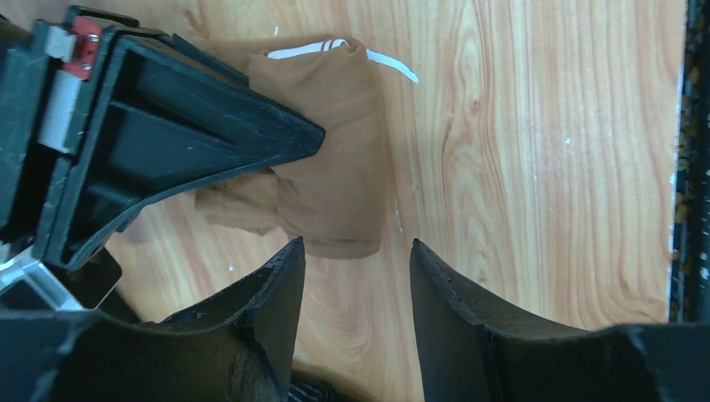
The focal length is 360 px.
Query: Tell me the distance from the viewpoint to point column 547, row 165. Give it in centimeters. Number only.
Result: 16
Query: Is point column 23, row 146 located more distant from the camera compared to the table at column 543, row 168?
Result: No.
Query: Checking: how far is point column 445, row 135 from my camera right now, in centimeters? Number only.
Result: 17
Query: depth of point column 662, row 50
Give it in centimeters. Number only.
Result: 13
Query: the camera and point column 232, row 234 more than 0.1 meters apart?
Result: Yes.
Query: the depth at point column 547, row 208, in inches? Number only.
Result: 6
